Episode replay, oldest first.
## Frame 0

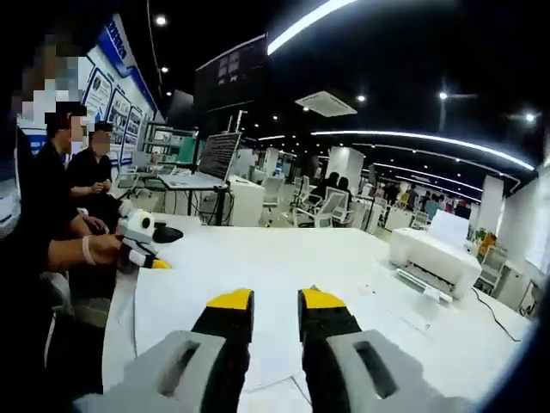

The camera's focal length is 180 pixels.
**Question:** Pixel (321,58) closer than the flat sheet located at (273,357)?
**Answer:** no

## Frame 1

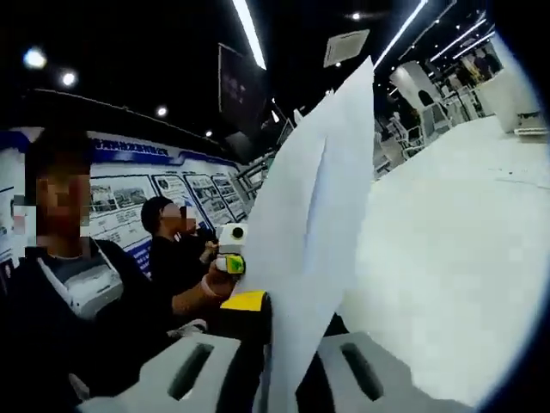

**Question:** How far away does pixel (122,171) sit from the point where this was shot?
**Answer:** ~1.43 m

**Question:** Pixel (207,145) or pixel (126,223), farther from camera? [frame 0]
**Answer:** pixel (207,145)

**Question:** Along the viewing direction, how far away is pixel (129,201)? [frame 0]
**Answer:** ~0.29 m

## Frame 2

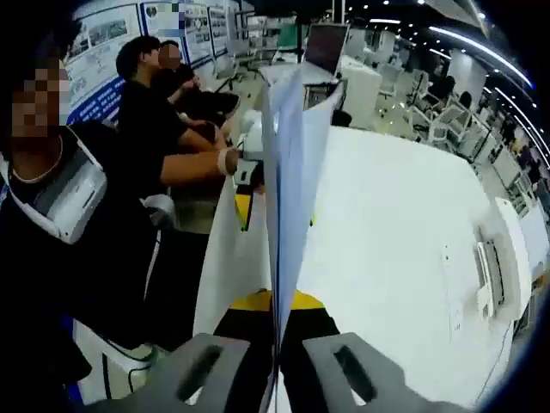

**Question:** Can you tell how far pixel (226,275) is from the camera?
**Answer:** ~0.32 m

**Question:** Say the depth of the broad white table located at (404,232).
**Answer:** ~0.35 m

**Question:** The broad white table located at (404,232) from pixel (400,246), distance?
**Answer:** ~0.04 m

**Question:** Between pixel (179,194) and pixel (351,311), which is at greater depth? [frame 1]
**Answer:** pixel (179,194)

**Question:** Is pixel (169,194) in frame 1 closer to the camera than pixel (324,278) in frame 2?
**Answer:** no

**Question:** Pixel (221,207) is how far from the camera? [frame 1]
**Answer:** ~3.38 m

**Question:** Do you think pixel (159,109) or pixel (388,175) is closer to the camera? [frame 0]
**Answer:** pixel (159,109)

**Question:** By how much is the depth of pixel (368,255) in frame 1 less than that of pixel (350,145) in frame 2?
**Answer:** 0.28 m

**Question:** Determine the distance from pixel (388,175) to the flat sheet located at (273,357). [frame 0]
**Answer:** ~6.53 m

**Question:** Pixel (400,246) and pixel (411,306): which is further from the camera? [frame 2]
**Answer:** pixel (400,246)

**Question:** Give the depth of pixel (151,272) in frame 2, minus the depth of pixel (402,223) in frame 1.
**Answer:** 0.15 m

